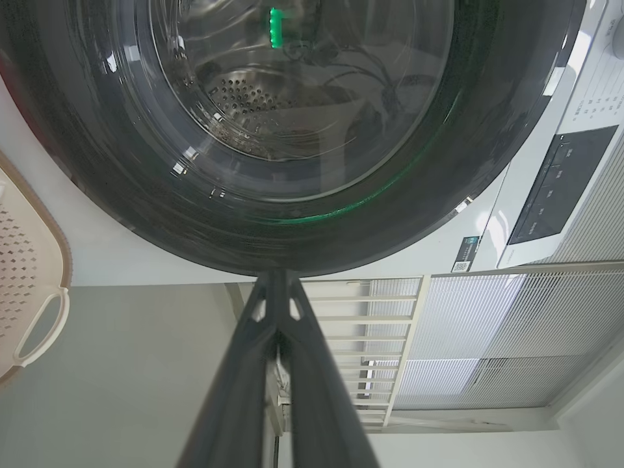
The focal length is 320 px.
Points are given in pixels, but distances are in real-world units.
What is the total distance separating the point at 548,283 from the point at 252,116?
2183 mm

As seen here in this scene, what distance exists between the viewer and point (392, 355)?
2235 mm

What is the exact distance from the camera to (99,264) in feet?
1.455

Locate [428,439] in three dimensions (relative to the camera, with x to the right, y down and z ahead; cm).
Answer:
(94.6, 167.4, 255.5)

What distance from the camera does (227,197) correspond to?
424mm

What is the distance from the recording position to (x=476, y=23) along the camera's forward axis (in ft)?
1.021

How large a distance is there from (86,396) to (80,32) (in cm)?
76.5

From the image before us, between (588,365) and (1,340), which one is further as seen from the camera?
(588,365)

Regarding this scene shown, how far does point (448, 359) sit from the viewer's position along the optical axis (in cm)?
238.6

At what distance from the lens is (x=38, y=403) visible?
52.0 centimetres

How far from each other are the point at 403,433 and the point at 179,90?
3015mm

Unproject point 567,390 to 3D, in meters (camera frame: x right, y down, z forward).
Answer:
(2.031, 1.251, 2.569)

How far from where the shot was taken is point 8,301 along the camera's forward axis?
1.267ft

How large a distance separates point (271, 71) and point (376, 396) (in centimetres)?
267.1

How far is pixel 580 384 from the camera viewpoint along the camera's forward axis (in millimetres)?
2464
